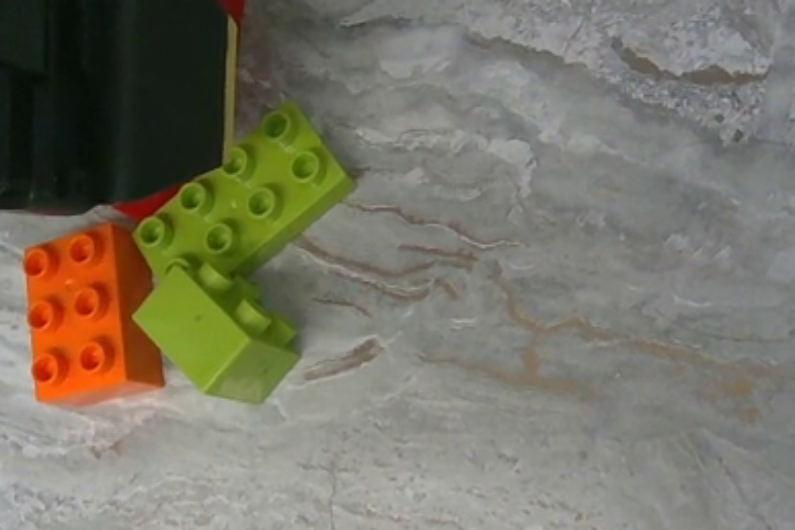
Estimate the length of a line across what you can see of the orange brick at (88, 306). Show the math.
Actual size ≈ 4.9 cm
Endpoints: (78, 232), (101, 399)
Size in pixels = √((101 - 78)² + (399 - 232)²) = 169 px
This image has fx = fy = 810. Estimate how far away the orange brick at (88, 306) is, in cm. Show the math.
Distance from the camera = focal length · actual size / size in pixels = 810 · 4.9 / 169 = 23.5 cm
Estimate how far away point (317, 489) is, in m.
0.224
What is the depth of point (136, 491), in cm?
24.2
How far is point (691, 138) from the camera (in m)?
0.205
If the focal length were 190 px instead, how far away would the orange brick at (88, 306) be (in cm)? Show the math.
Distance from the camera = focal length · actual size / size in pixels = 190 · 4.9 / 169 = 5.5 cm
